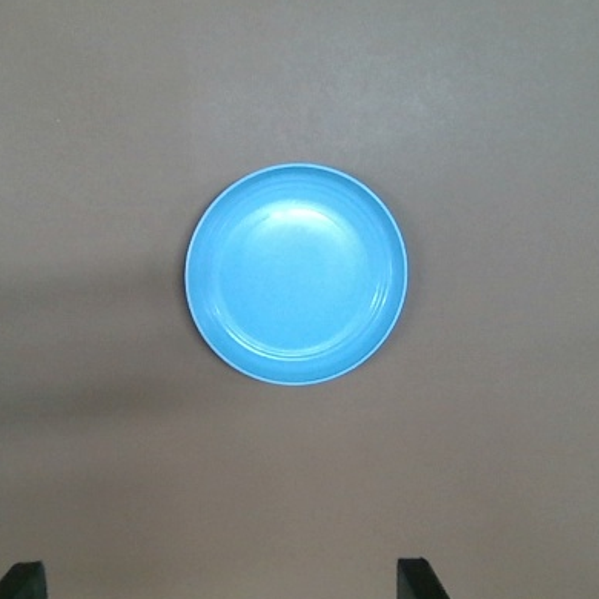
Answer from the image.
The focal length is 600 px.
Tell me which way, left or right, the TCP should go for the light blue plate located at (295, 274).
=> Hmm, right.
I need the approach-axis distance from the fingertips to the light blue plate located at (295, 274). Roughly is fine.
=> The light blue plate located at (295, 274) is 40 centimetres ahead.
